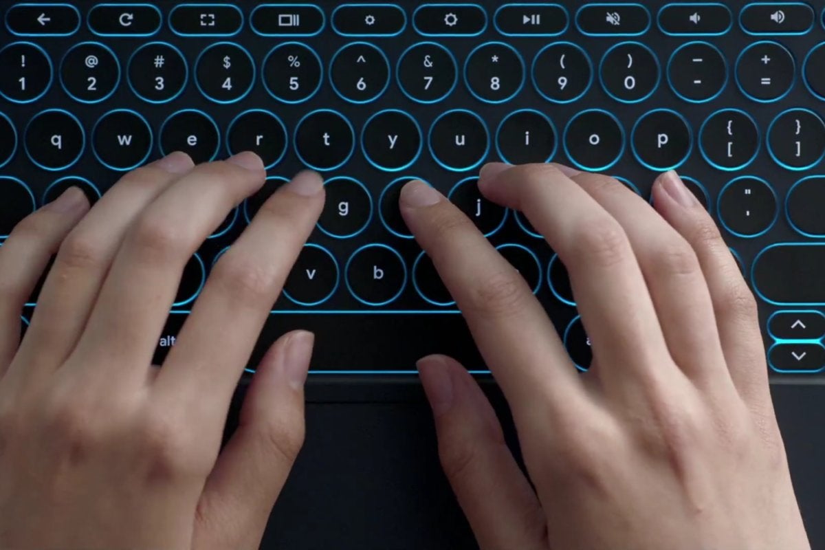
the key @ (313, 277) to the round key @ (526, 137) dist: 0.072 m
lens-to-key @ (313, 277) distance: 0.320 m
point (443, 219) distance from lens: 0.311 m
sensor-to-round key @ (526, 137) distance: 0.324 m
estimated depth of point (427, 265): 0.322 m
